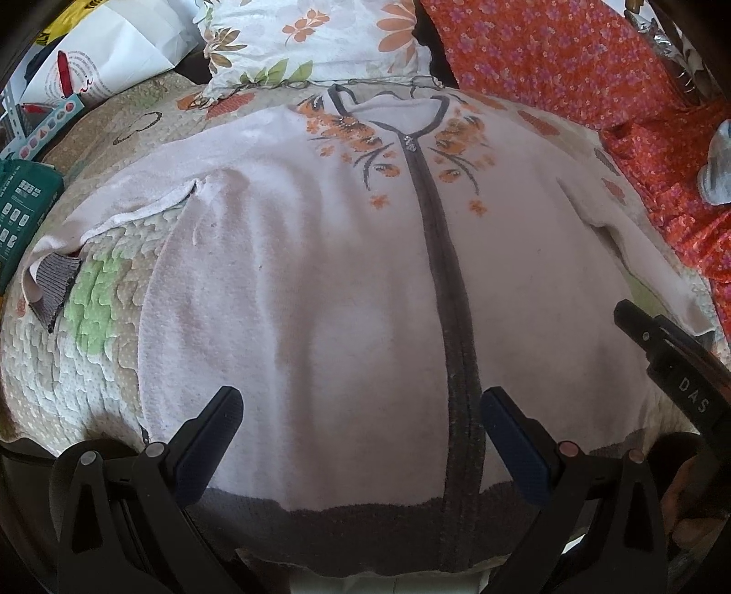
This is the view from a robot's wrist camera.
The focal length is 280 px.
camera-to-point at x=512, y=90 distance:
42.2 centimetres
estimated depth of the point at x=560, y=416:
13.8 centimetres
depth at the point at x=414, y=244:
19.3 centimetres
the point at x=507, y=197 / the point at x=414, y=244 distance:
12.5 centimetres
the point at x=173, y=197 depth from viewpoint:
21.9 centimetres
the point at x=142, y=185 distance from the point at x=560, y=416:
45.5 centimetres
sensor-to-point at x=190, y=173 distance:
25.4 centimetres
